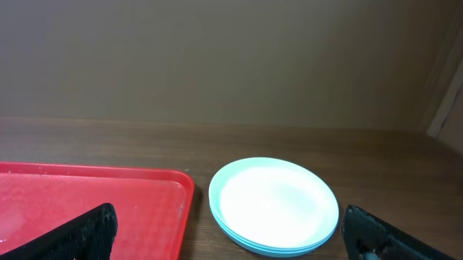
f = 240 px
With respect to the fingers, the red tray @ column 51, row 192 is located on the left.
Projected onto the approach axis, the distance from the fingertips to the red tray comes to 216 mm.
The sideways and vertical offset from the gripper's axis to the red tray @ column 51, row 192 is 281 mm left and 170 mm down.
